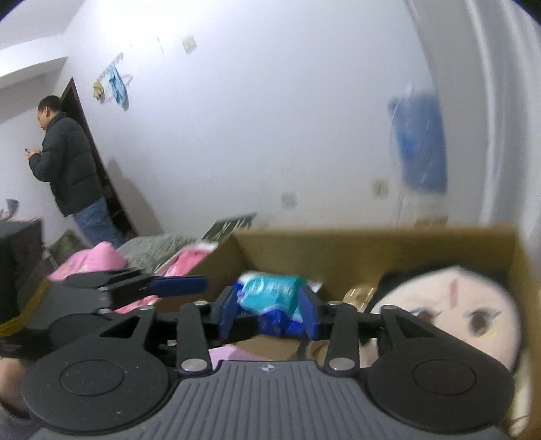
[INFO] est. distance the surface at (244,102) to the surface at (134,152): 102.6 centimeters
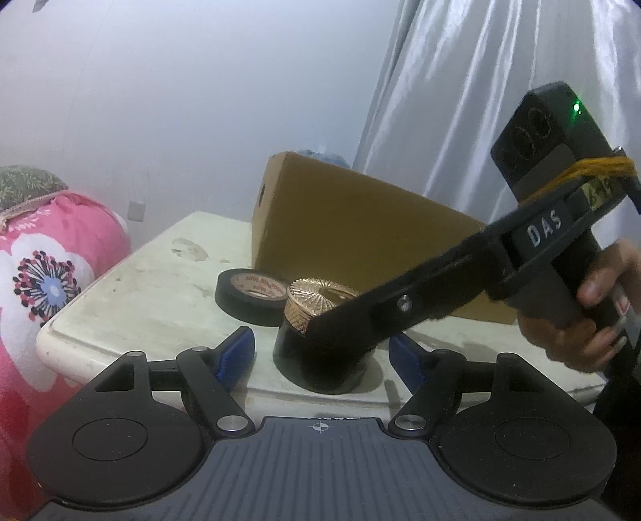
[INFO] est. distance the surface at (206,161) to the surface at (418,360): 136.4 centimeters
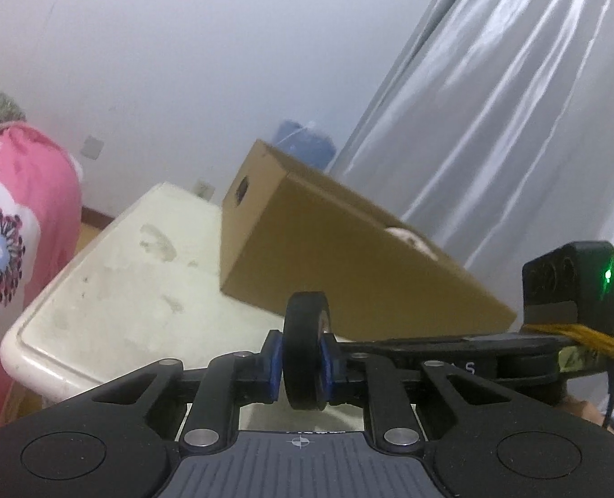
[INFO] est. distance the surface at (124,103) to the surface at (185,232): 107.5 centimeters
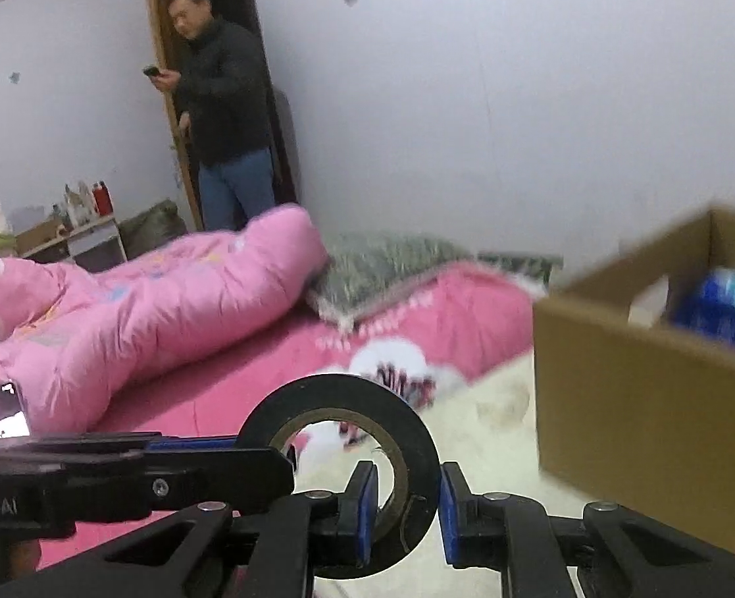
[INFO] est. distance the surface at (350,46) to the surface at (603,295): 182.5 centimeters
